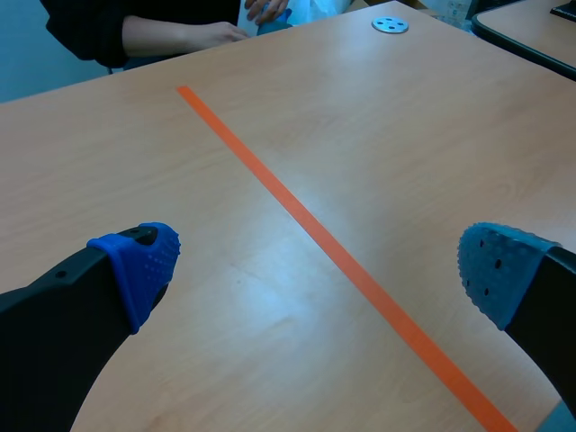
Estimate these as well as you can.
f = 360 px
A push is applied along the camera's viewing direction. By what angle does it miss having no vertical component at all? 50°
